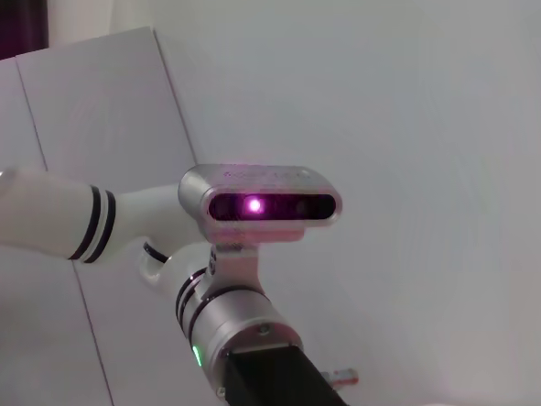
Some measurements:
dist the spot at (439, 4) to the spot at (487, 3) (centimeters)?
Approximately 7.5 cm.
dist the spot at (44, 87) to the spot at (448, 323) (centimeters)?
Approximately 181.8 cm.
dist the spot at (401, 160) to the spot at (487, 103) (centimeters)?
Approximately 21.7 cm.
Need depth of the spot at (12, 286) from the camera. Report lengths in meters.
Around 1.851 m.
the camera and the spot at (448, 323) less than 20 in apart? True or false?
False
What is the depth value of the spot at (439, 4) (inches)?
Somewhere near 26.5 in.
